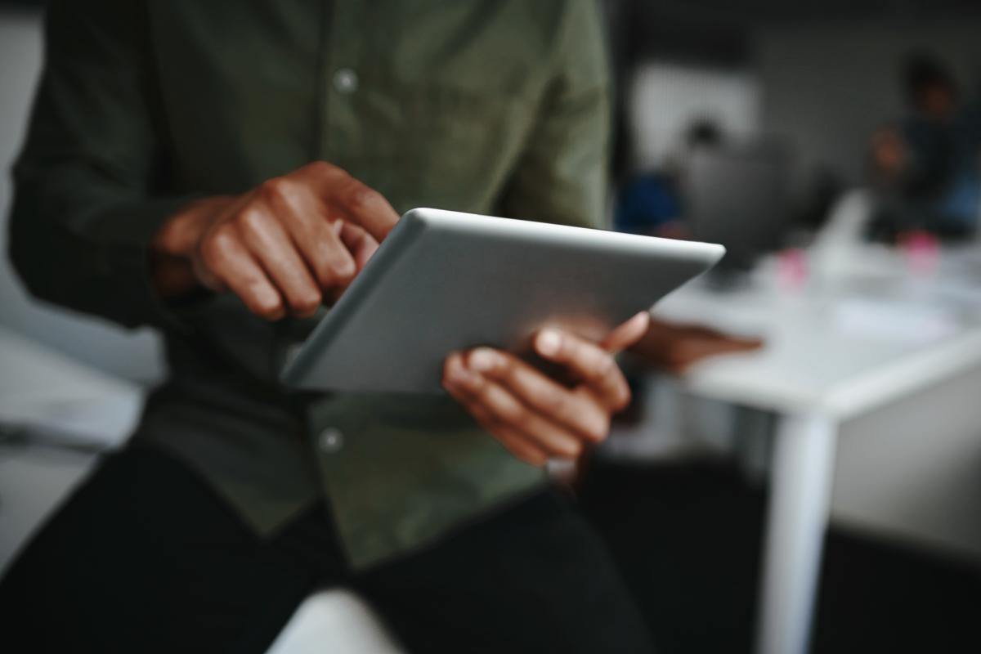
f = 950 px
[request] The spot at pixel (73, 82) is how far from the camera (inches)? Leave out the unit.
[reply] 25.6
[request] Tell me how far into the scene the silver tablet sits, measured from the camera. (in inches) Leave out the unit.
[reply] 20.8
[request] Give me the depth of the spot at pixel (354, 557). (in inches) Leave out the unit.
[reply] 27.0
